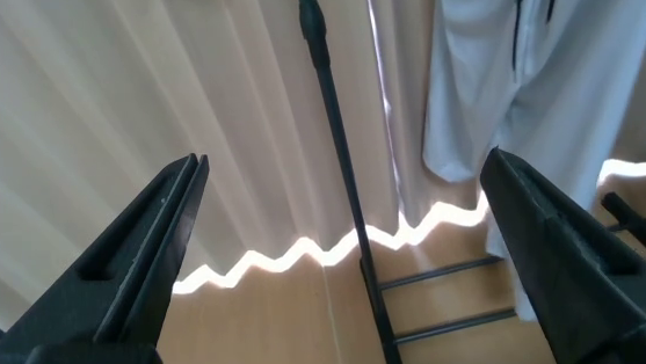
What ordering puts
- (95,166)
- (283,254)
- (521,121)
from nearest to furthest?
(521,121)
(95,166)
(283,254)

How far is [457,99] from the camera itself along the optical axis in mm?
772

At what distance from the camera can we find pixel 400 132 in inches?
34.76

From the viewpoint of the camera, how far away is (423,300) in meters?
1.031

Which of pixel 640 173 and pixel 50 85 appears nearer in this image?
pixel 50 85

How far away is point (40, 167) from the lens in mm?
831

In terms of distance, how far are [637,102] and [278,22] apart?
89.3 cm

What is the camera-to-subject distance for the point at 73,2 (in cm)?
63.6

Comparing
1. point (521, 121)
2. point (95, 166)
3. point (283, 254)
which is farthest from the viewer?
point (283, 254)

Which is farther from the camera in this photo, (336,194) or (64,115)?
(336,194)

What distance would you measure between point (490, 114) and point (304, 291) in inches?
28.64

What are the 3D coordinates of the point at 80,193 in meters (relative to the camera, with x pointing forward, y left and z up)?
(0.889, 0.581, -0.027)

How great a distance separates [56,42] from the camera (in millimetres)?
669

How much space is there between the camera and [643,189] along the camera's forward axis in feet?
3.560

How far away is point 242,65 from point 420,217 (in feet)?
2.115

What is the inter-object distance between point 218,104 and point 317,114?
21.4cm

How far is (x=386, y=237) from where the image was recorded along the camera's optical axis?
1.128m

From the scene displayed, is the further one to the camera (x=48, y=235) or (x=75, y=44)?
(x=48, y=235)

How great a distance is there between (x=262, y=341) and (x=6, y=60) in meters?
0.874

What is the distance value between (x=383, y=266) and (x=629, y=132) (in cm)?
74.2

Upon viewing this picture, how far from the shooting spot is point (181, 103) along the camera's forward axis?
779mm

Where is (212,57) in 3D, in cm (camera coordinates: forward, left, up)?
(72.9, 21.4, 24.2)

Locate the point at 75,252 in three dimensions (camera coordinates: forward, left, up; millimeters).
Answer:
(1018, 678, -193)
